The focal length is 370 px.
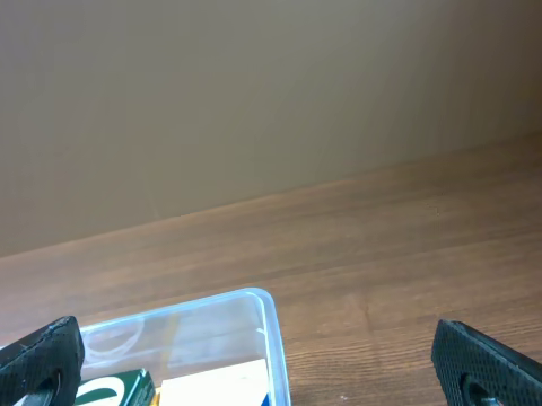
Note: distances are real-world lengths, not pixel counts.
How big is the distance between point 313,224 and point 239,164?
0.175 m

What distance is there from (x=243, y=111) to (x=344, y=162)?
18.9cm

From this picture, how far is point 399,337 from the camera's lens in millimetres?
312

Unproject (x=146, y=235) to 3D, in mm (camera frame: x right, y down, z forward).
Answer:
(-210, 54, 613)

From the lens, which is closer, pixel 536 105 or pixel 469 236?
pixel 469 236

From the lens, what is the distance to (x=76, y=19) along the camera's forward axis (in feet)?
1.660

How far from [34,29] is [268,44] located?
1.089 ft

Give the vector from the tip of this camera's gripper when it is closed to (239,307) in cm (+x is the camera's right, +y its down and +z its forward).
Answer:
(-2.1, 4.0, 16.8)

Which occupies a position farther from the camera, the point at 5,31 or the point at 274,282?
the point at 5,31

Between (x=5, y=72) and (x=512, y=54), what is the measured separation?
0.757 meters

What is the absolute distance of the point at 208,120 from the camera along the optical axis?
0.576 m

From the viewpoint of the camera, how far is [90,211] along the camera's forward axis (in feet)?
2.098

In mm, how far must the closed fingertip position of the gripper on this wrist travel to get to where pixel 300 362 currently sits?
242

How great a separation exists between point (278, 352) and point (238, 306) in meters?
0.057

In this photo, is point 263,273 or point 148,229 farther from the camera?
point 148,229

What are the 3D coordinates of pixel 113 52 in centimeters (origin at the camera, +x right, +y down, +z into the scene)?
(-22.9, -21.9, 52.7)

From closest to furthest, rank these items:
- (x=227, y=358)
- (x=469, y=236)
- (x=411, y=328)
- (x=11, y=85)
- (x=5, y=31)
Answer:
(x=227, y=358)
(x=411, y=328)
(x=469, y=236)
(x=5, y=31)
(x=11, y=85)

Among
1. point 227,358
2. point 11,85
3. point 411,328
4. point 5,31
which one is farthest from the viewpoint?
point 11,85

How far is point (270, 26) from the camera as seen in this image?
1.702 ft

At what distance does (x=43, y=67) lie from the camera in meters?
0.532

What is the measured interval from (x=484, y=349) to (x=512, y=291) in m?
0.304

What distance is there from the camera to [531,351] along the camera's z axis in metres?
0.273

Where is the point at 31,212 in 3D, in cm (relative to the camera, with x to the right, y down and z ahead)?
(-42.3, 1.7, 63.7)

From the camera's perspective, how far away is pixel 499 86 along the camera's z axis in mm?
569

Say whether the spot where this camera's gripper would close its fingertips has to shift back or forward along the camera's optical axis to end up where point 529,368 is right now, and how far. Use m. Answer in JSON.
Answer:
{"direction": "back", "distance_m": 0.026}

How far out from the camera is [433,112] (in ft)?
1.915

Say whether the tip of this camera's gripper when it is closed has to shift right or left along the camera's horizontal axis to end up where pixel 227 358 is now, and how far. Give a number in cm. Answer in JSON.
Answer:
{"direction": "left", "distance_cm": 3.2}
